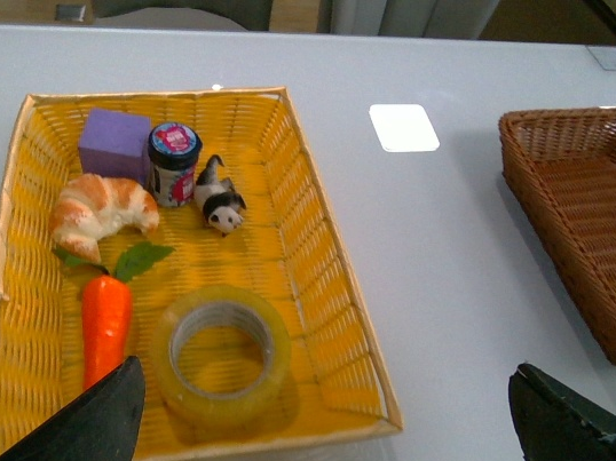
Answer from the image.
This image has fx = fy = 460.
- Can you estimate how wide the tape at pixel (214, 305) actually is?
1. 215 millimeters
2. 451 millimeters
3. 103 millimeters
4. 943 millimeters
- 3
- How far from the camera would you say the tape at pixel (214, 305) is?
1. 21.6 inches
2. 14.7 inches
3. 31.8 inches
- 2
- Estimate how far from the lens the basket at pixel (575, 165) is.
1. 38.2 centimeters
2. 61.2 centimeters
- 2
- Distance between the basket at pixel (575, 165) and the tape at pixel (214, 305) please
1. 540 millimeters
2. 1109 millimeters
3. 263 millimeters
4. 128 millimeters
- 1
